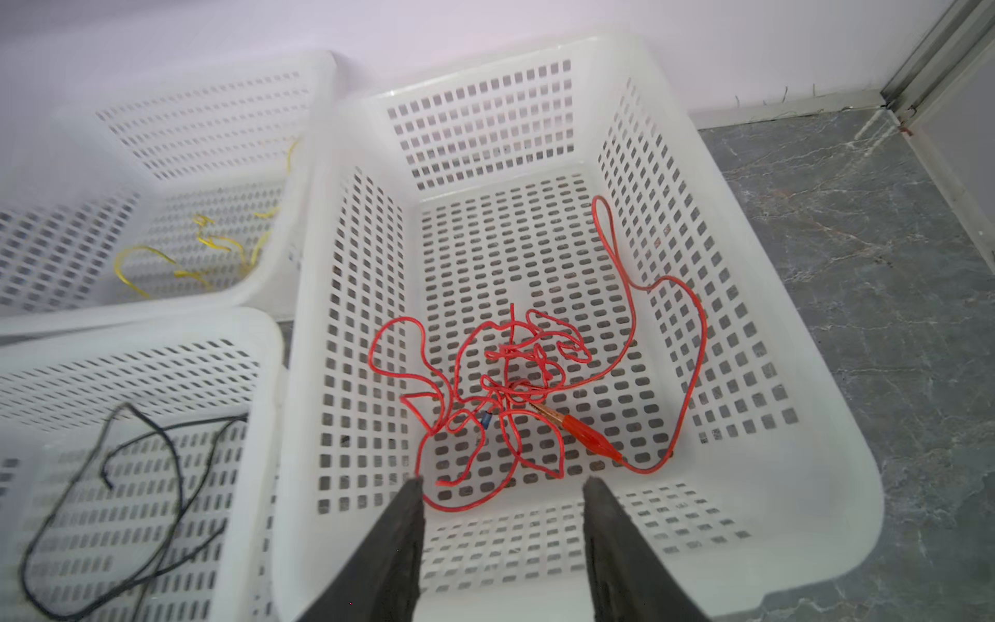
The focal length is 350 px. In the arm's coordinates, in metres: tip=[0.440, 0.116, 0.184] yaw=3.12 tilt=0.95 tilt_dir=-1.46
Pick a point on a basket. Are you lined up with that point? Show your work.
Basket: pixel (464, 165)
Going straight down, the gripper lands at: (541, 493)
Offset right in the image ~ -0.060 m
Offset up in the image ~ 0.270 m
Image right, in the arm's axes = (cos(yaw), sin(yaw)) = (cos(3.12), sin(3.12)) = (-1.000, 0.022)
Image up, in the arm's axes = (-sin(yaw), cos(yaw)) = (-0.022, -1.000)
Move = offset right * image right + offset up * image up = -0.060 * (-1.000, 0.022) + 0.270 * (-0.022, -1.000) = (0.054, -0.271) m
New position = tip + move = (0.440, 0.116) + (0.054, -0.271) = (0.494, -0.155) m
Distance to move = sqrt(0.054**2 + (-0.271)**2) = 0.276 m
Lined up (within 0.02 m)? 0.276 >= 0.02, so no
